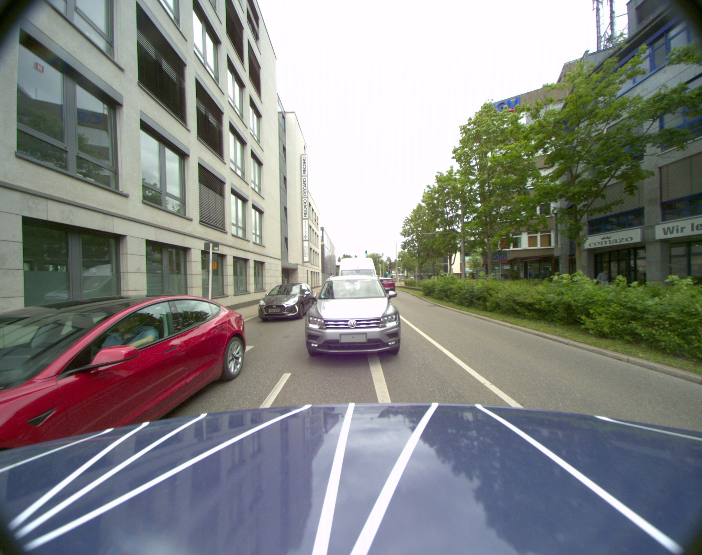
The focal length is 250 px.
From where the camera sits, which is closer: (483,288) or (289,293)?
(483,288)

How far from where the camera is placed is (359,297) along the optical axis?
6.52m

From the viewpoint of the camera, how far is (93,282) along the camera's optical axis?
20.1ft

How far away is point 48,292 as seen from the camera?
5141mm

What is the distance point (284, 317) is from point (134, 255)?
4780mm

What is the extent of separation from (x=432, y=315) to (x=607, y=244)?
12.4 meters

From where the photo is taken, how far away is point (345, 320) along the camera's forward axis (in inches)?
173

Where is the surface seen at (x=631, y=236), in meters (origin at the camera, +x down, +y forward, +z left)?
(-2.38, 13.40, -15.16)

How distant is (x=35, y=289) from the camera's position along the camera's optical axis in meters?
4.93

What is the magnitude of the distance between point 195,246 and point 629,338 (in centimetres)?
1299

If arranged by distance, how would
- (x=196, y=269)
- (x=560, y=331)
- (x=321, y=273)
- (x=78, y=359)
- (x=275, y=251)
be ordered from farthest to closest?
(x=321, y=273), (x=275, y=251), (x=196, y=269), (x=560, y=331), (x=78, y=359)

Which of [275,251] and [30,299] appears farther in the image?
[275,251]

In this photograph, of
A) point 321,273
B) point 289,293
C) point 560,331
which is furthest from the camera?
point 321,273

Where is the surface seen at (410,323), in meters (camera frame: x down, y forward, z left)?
(1.59, 9.02, -2.11)

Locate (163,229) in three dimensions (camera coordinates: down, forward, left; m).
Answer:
(-1.64, 8.06, 6.18)

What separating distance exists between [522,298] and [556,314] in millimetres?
1216

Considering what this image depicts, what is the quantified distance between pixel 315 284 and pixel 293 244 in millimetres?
14167

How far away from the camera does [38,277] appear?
499 cm

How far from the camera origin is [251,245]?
49.4 feet

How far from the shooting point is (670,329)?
432 cm

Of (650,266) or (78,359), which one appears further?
(650,266)

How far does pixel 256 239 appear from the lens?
16.4 meters

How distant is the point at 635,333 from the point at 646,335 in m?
0.16
